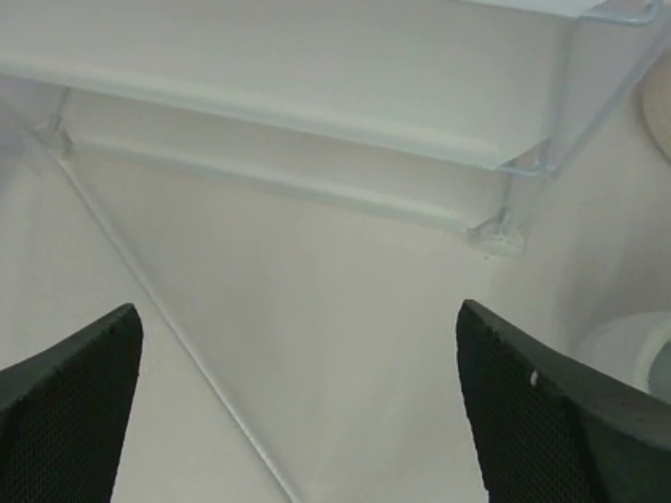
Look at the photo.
- measured depth of the point at column 48, row 125: 536 millimetres
- spatial distance the point at column 426, row 239 to the point at column 48, row 125: 343 millimetres
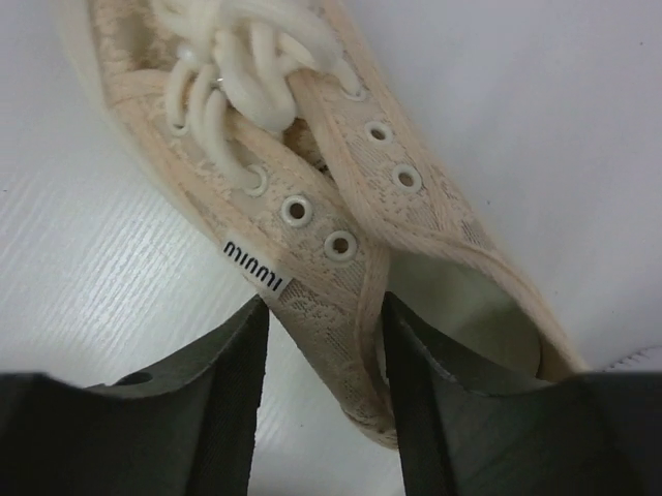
- measured depth of the point at column 519, row 50: 177 millimetres
- spatial distance the point at column 112, row 271 to the point at column 177, row 193: 71 millimetres
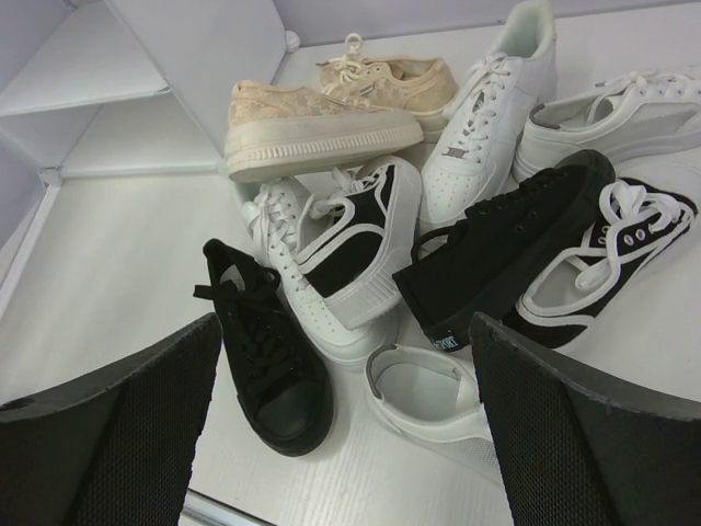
- measured depth of the point at column 343, row 340: 392 millimetres
- spatial distance the point at column 369, row 45 to the point at column 561, row 256: 531 millimetres
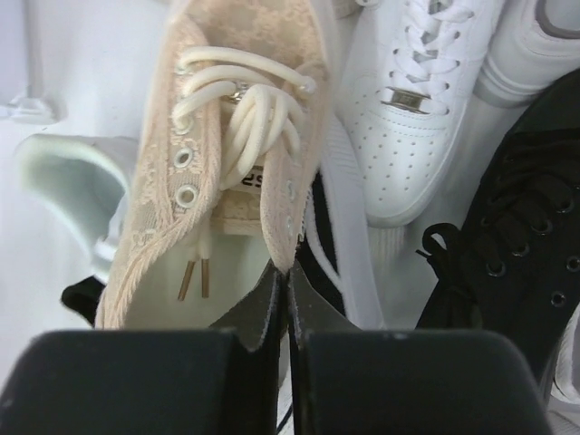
- measured depth of the point at column 338, row 102: 255 millimetres
- spatial distance the point at column 255, row 188 to the point at column 530, row 243: 143 millimetres
